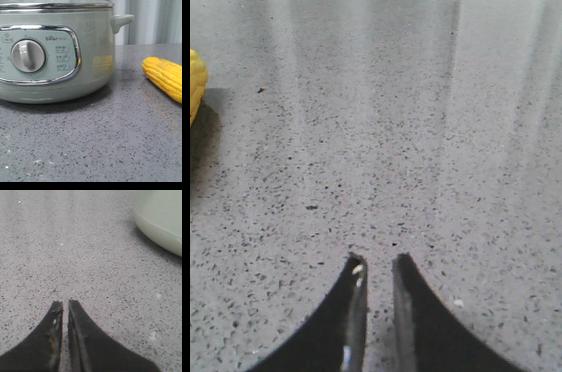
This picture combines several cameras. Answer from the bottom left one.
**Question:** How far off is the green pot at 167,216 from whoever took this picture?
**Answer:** 8.7 inches

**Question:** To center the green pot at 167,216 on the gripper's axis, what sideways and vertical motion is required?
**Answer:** right 4.5 inches and up 1.9 inches

